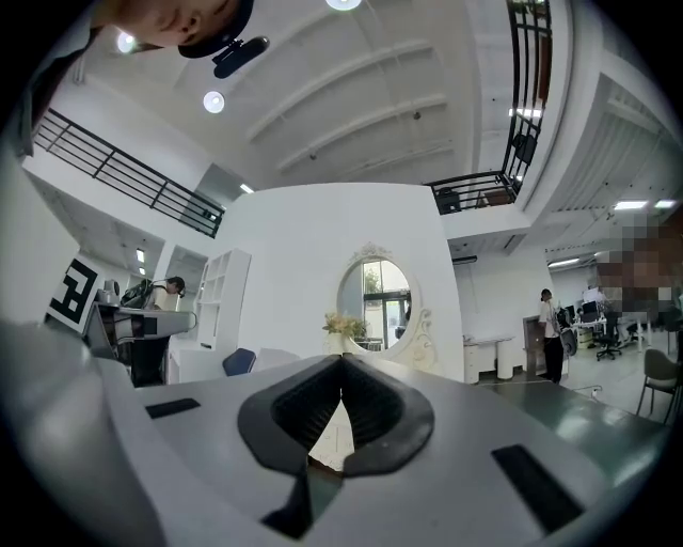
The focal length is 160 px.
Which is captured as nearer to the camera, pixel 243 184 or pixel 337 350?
pixel 337 350

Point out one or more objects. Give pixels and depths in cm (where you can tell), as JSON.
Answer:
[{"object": "oval mirror", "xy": [375, 305]}, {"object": "white wall", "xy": [287, 247], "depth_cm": 145.4}]

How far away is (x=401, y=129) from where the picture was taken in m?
3.229

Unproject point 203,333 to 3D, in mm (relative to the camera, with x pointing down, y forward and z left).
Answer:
(729, 1577, 1747)

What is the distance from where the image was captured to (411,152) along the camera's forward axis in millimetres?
3803

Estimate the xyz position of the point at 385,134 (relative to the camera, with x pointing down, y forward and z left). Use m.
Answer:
(-3.747, 3.398, -1.125)

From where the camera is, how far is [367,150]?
3.900m

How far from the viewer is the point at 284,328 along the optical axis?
1.193 m

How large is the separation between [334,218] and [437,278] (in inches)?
34.70

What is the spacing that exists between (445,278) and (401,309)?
0.290 metres

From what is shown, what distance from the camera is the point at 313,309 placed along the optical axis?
110.2 cm

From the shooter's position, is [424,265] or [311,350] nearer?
[424,265]

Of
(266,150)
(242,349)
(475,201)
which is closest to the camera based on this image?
(242,349)

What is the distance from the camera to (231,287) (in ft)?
4.977

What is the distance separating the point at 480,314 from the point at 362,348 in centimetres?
308.7

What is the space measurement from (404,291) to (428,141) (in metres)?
4.973

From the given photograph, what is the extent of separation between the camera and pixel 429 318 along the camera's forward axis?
748 mm

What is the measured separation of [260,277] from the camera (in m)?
1.539
